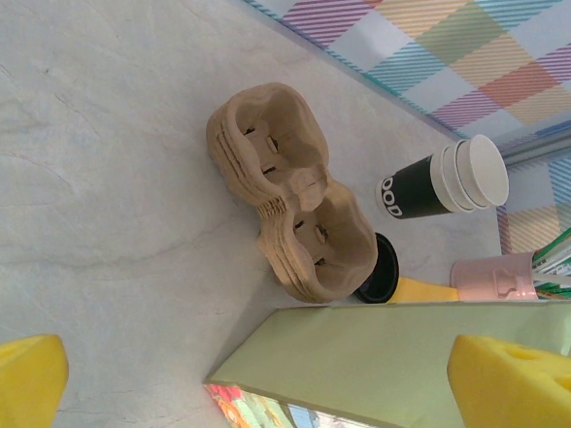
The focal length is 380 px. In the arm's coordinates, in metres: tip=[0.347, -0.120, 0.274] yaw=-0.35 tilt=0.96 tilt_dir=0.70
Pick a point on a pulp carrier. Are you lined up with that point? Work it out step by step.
Pulp carrier: at (289, 206)
Where the gripper would land if lowered straight down: (63, 348)
Offset right in the image ≈ 0.156 m
Offset up in the image ≈ 0.122 m
Image right, in the arm's axes = (cos(yaw), sin(yaw)) = (cos(-0.35), sin(-0.35)) = (0.939, -0.343)
Image up, in the arm's axes = (-sin(yaw), cos(yaw)) = (0.343, 0.939)
Move = offset right · image right + offset up · image up = 0.156 · (0.939, -0.343) + 0.122 · (0.343, 0.939) = (0.188, 0.061) m
Target = tip + move = (0.347, -0.120) + (0.188, 0.061) = (0.535, -0.059) m
Length of the move = √(0.188² + 0.061²) = 0.198 m
Lined up (within 0.02 m)? 0.198 ≥ 0.02, so no
